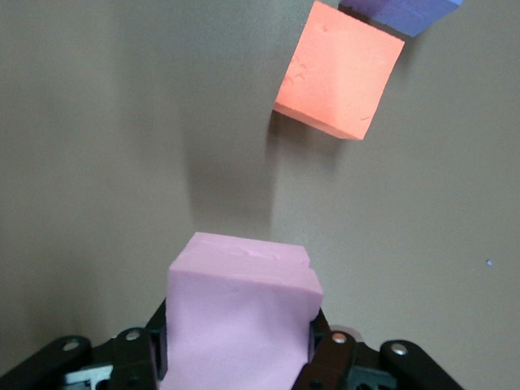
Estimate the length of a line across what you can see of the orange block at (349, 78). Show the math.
Real size ≈ 5.8 cm
Endpoints: (294, 55), (382, 92)
Size in pixels = √((382 - 294)² + (92 - 55)²) = 95 px
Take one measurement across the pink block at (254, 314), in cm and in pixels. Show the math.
Real size ≈ 5.9 cm
Endpoints: (167, 310), (313, 318)
Size in pixels = √((313 - 167)² + (318 - 310)²) = 146 px
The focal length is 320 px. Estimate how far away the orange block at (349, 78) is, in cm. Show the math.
Distance from the camera = focal length × real size / size in pixels = 320 × 5.8 / 95 = 19.5 cm
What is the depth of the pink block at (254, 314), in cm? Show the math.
Distance from the camera = focal length × real size / size in pixels = 320 × 5.9 / 146 = 12.9 cm
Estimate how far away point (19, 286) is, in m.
0.278
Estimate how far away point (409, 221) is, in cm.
26.7
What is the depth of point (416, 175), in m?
0.259
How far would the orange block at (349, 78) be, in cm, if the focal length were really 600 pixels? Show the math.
Distance from the camera = focal length × real size / size in pixels = 600 × 5.8 / 95 = 36.6 cm
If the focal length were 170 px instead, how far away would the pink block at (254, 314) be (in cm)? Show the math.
Distance from the camera = focal length × real size / size in pixels = 170 × 5.9 / 146 = 6.9 cm
